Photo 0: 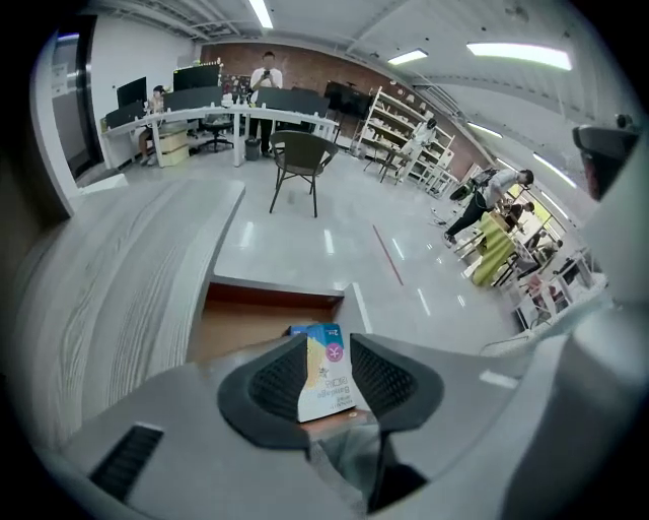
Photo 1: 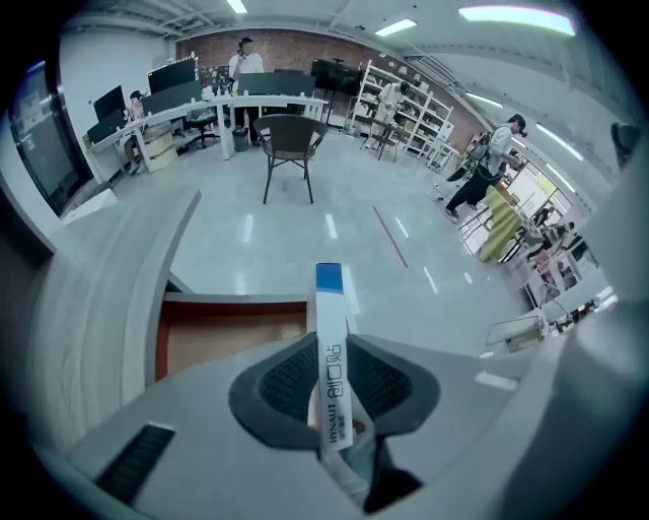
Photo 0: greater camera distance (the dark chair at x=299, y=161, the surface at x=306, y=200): The surface at x=306, y=200.
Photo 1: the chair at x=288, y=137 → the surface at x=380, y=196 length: 4 ft.
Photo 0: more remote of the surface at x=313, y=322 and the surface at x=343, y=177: The surface at x=343, y=177.
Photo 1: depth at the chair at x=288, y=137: 3 ft.
